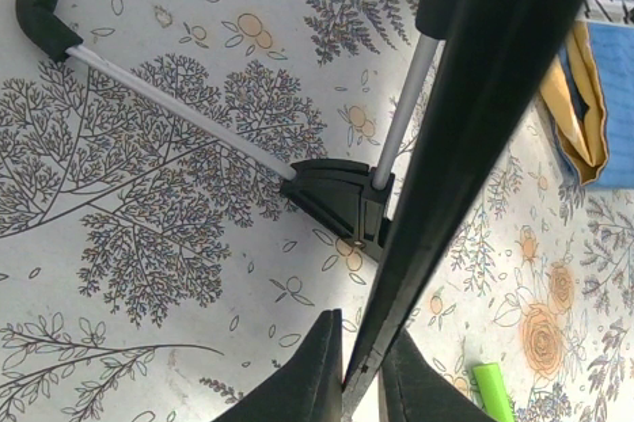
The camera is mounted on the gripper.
How far do I need to slide sideways to line up with the green marker?

Close to 6 centimetres right.

How far ahead of the fingertips is the green marker, measured along the gripper's pointing direction?

5 centimetres along the approach axis.

